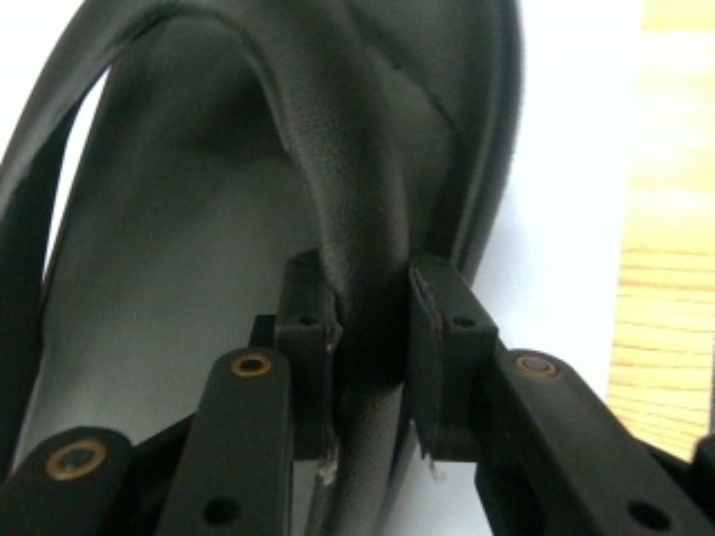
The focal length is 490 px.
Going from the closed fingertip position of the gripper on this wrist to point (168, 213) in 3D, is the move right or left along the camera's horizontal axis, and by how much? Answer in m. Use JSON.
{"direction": "left", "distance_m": 0.046}

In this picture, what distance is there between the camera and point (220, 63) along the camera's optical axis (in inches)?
4.54

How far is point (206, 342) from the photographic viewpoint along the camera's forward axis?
11.2cm

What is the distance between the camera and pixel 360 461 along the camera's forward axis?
0.09 metres

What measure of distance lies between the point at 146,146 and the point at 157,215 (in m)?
0.02

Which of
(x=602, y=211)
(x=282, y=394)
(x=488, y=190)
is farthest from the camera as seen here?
(x=602, y=211)

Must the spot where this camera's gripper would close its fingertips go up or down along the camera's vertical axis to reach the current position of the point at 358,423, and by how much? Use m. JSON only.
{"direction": "down", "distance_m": 0.021}

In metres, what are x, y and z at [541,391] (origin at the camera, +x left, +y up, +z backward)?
(-0.024, -0.017, -0.067)

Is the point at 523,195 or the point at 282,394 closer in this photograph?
the point at 282,394

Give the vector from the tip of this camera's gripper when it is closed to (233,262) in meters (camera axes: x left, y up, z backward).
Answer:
(0.029, 0.008, 0.000)

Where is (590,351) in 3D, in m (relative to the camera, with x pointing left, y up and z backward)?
(-0.066, -0.024, -0.145)

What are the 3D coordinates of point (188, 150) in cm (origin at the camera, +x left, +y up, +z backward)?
(4.1, 2.9, -11.6)

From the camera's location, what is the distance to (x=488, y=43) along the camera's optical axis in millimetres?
102

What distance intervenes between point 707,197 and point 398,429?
5.31 inches

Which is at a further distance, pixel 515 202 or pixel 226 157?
pixel 515 202

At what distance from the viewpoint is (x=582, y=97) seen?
0.15 metres

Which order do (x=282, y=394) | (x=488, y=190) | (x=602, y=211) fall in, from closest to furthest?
(x=282, y=394) < (x=488, y=190) < (x=602, y=211)

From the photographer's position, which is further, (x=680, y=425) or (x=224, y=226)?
(x=680, y=425)

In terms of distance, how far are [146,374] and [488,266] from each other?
99 millimetres

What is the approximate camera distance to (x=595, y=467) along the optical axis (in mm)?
54

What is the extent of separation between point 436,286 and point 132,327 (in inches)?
3.00

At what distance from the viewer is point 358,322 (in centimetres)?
8.6

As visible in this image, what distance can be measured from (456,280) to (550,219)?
0.235 ft

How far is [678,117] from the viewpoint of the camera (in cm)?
16.6

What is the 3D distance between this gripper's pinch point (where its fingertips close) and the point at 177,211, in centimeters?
4.8

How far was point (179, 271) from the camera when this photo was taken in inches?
4.51

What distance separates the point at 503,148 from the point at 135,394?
0.10 meters
